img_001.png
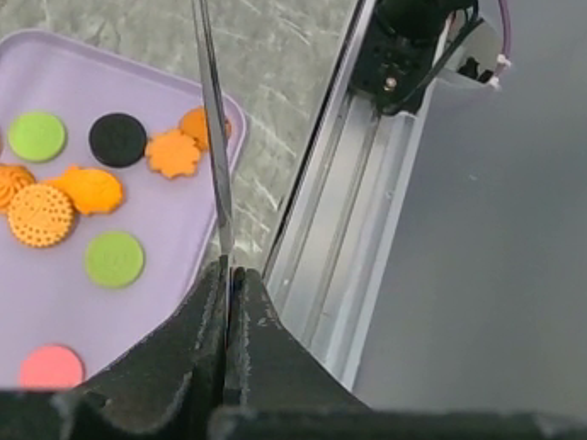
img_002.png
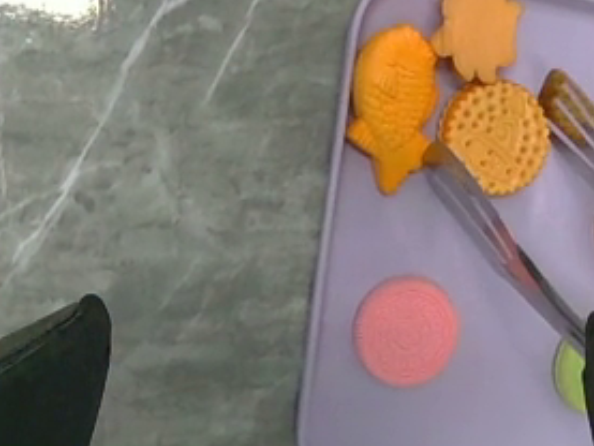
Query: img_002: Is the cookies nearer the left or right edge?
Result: right
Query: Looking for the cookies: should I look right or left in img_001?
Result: left
